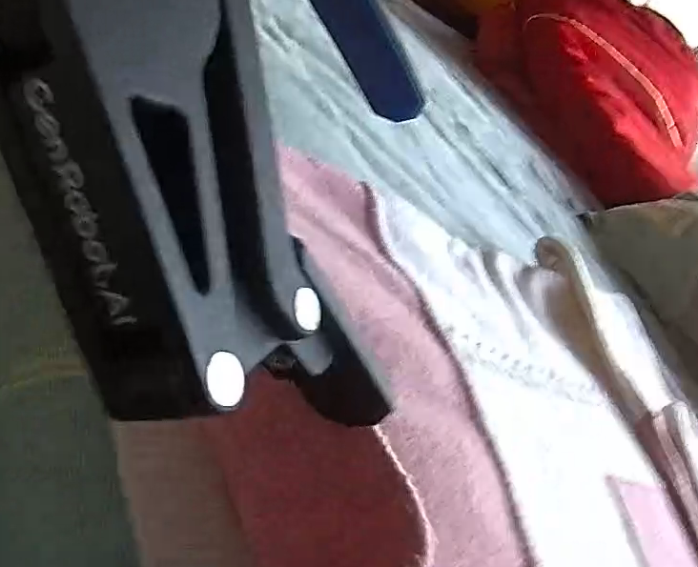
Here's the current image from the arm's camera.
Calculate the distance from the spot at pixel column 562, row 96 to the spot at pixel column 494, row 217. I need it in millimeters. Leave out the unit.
641
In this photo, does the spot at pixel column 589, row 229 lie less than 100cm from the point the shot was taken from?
Yes
